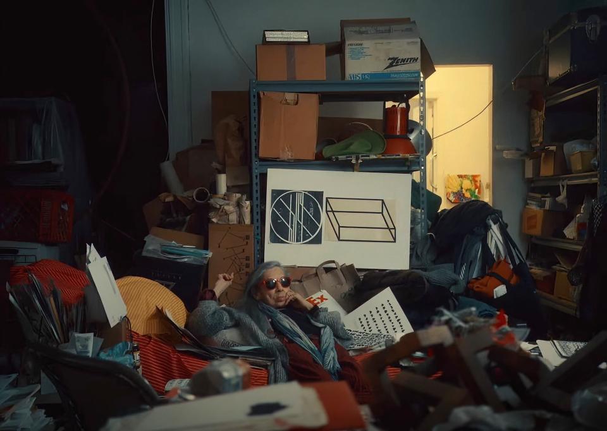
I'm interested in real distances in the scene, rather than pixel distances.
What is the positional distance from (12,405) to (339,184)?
85.3 inches

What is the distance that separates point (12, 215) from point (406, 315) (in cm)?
259

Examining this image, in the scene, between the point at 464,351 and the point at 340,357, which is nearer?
the point at 464,351

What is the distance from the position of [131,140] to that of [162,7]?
1.13 m

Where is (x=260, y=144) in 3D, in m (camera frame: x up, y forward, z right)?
(0.43, 3.30, -0.26)

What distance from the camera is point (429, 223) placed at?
3.71 meters

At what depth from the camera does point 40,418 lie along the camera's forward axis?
175 centimetres

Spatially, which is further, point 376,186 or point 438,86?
point 438,86

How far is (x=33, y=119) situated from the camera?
12.9 feet

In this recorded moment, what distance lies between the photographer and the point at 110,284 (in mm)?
2033

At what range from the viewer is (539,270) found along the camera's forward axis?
4062mm

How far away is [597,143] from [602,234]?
73 cm

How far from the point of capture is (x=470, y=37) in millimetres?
4305

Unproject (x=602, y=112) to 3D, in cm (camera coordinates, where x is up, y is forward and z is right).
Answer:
(64, 333, 184)

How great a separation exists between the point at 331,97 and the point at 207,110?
41.3 inches

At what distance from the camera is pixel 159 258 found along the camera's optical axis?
120 inches

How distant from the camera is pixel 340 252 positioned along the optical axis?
336 cm

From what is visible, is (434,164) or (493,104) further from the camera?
(434,164)

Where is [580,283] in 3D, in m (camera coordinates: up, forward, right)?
(-0.40, 3.18, 1.63)

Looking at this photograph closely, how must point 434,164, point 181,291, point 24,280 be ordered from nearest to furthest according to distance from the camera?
1. point 24,280
2. point 181,291
3. point 434,164

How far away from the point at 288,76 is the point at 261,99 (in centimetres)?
22

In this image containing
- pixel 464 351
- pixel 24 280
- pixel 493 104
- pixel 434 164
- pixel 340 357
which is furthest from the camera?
pixel 434 164

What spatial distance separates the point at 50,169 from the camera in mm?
3912
